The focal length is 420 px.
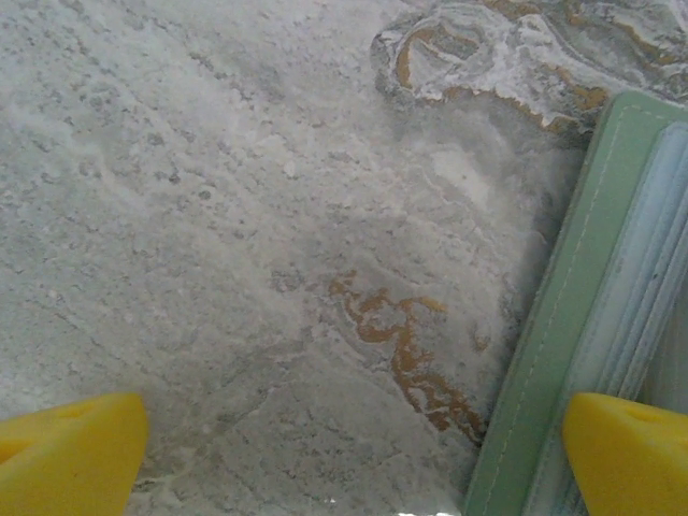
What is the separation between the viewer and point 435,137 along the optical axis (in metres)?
0.100

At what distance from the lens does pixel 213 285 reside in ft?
0.326

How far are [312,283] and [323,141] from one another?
34 millimetres

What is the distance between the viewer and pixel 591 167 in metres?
0.090

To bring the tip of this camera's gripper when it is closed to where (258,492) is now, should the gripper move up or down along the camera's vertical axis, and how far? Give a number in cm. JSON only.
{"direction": "down", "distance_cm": 2.1}

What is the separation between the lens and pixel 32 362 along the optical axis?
9.9 centimetres

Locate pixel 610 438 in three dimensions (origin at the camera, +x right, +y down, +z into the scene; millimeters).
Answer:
(48, 33, 77)

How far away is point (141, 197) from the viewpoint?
9.9 centimetres

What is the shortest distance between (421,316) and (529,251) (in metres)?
0.030

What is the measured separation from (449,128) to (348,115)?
0.024m

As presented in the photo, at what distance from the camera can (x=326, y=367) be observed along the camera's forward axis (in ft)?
0.326

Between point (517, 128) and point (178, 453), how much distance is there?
0.111 m

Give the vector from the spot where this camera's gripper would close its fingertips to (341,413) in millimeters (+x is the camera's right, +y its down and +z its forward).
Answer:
(-3, 1, 6)

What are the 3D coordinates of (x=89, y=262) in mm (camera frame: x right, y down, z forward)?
(-62, 1, 99)

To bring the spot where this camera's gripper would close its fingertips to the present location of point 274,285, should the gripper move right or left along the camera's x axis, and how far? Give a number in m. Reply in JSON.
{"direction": "left", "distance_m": 0.019}

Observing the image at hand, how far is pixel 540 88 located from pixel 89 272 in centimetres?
11.6

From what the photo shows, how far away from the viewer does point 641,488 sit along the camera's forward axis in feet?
0.228

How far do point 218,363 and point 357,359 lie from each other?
3.3 centimetres

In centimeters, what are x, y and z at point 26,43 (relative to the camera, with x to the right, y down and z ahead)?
(-7.7, -5.1, 9.9)

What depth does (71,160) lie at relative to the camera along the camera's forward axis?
0.099 metres

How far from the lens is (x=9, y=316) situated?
0.326 ft

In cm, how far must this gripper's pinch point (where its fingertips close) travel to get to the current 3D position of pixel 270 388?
2.1
